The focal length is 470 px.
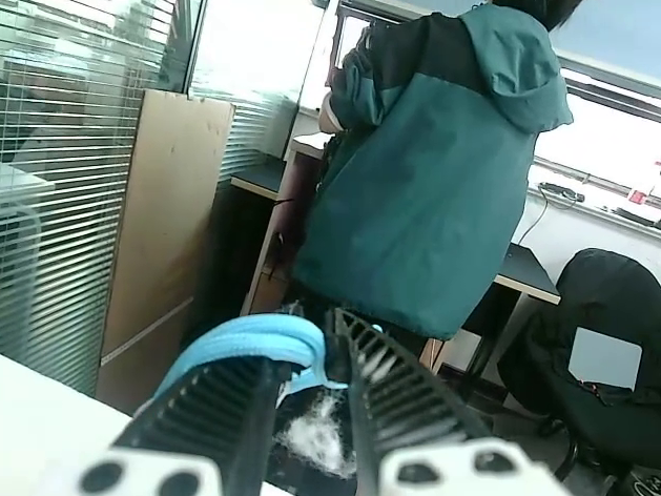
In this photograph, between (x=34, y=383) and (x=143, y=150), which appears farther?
(x=143, y=150)

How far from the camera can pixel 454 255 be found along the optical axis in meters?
0.994

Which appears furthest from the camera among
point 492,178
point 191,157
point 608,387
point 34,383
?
point 608,387

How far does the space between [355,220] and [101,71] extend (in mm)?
583

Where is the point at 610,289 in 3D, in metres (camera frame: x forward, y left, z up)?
(1.940, -1.159, -0.172)

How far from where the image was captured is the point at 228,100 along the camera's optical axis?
1446 mm

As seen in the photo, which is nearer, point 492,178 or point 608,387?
point 492,178

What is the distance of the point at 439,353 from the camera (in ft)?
4.141

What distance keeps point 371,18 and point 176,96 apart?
1057 mm

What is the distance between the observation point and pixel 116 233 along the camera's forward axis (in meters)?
1.155

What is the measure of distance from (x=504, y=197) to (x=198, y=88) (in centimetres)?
84.0

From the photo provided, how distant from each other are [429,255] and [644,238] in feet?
5.183

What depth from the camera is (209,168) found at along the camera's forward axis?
57.71 inches

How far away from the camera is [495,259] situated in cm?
104.6

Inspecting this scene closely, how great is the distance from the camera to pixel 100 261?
1137 mm

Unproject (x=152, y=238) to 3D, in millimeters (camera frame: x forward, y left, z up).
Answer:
(1301, 483, 27)

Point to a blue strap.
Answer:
(247,338)

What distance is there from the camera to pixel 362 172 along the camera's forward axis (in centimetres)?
97.9
